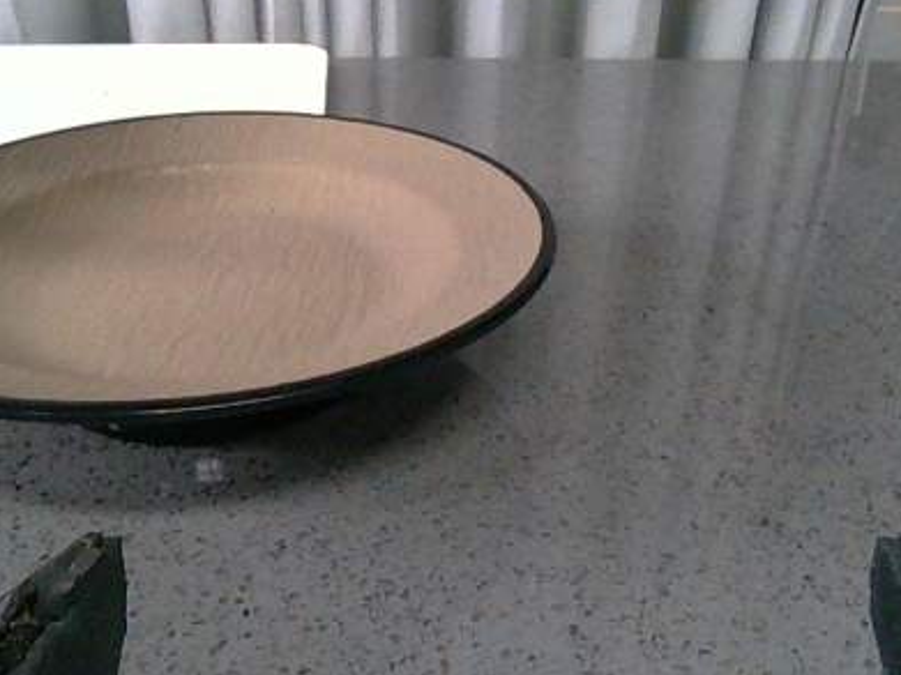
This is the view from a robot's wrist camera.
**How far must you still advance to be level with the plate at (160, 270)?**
Around 0.218 m

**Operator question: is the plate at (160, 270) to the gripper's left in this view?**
Yes

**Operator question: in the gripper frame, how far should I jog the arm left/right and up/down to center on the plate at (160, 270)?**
Left by 0.094 m, then down by 0.066 m

